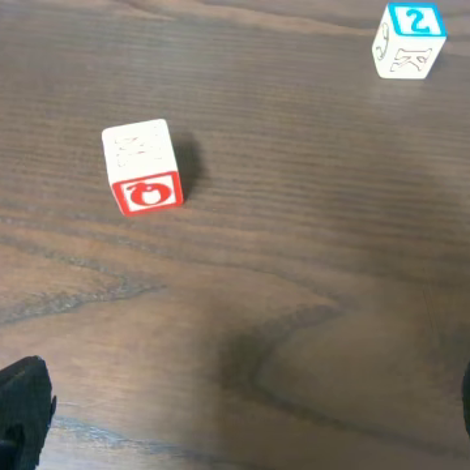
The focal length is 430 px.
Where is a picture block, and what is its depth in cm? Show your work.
Pixel: (144, 166)
Opposite edges: (134, 123), (149, 210)
Size in the image = sqrt((149 - 134)**2 + (210 - 123)**2) = 88 px
Physical size ~ 4.1 cm
Depth = focal length * physical size / size in the image = 430 * 4.1 / 88 = 20.0 cm
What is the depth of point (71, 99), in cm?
23.7
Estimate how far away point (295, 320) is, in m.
0.185
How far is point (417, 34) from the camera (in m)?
0.232
